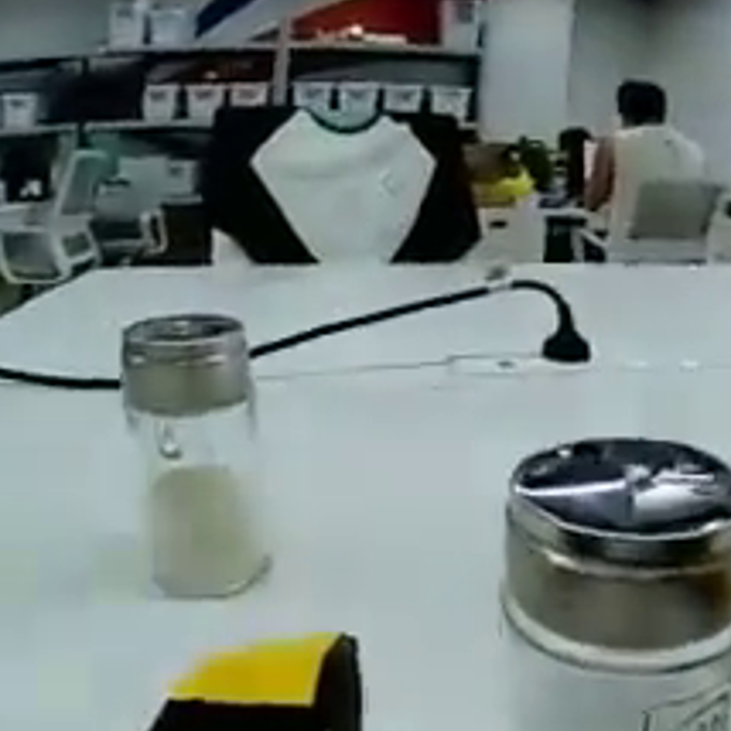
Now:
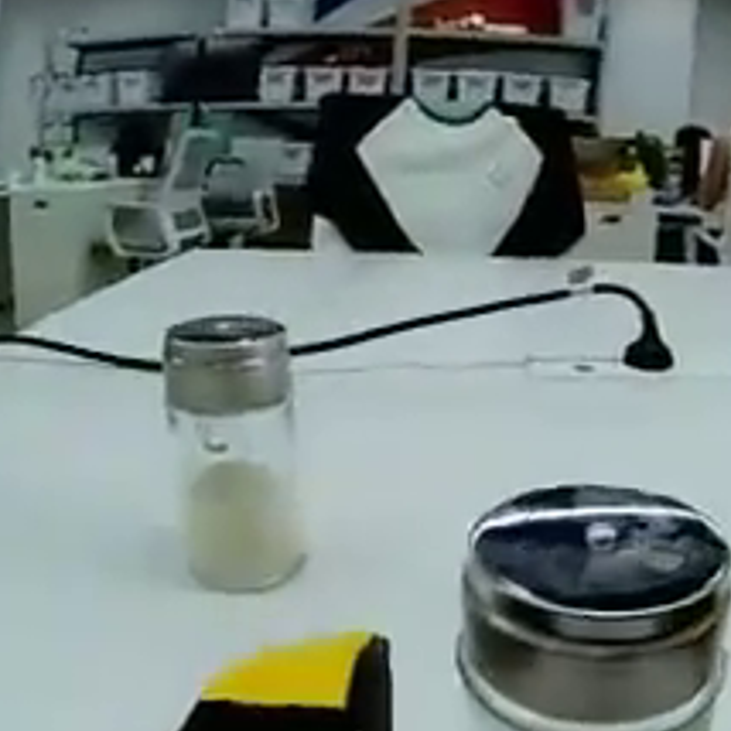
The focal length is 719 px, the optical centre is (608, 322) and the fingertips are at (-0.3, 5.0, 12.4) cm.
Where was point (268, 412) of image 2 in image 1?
[230, 411]
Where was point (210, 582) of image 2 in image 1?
[173, 590]
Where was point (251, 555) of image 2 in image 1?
[215, 560]
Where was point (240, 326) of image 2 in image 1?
[199, 323]
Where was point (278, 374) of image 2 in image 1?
[239, 370]
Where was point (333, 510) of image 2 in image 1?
[288, 514]
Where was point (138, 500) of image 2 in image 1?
[89, 515]
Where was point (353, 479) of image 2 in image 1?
[301, 485]
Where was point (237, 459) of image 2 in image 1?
[196, 463]
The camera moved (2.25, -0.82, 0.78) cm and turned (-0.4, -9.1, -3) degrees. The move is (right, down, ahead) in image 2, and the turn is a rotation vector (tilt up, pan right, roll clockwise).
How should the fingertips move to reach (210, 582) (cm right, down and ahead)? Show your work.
Same point in image 1: (173, 590)
Lens distortion: too large to triangulate
Depth by eye ≈ 21.0 cm
Right of the camera ≈ -13.8 cm
Down from the camera ≈ 9.0 cm
From the fingertips = (right, down, depth) - fingertips = (-13.8, 9.0, 21.0) - (-0.3, 5.0, 12.4) = (-13.5, 4.0, 8.6) cm
Would closing now pinch that exact spot? no
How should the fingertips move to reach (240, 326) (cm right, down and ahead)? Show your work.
Same point in image 1: (199, 323)
Lens distortion: too large to triangulate
Depth by eye ≈ 21.8 cm
Right of the camera ≈ -12.3 cm
Down from the camera ≈ 0.1 cm
From the fingertips = (right, down, depth) - fingertips = (-12.3, 0.1, 21.8) - (-0.3, 5.0, 12.4) = (-12.0, -4.9, 9.4) cm
Would closing now pinch that exact spot? no
